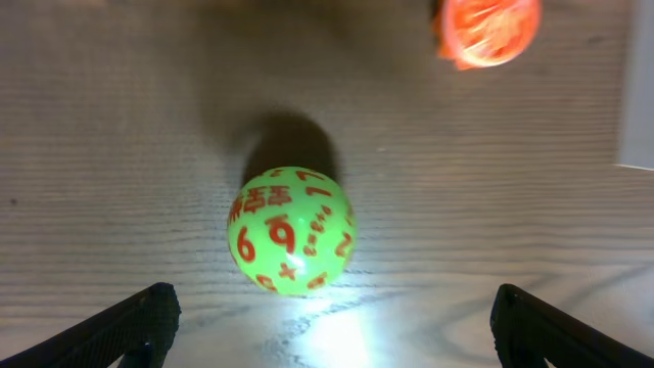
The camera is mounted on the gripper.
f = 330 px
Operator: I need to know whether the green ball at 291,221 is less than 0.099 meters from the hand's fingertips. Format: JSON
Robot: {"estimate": true}
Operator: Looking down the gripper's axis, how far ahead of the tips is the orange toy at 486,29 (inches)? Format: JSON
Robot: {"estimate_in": 4.9}
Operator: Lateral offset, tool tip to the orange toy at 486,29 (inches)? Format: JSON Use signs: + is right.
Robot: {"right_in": 3.3}
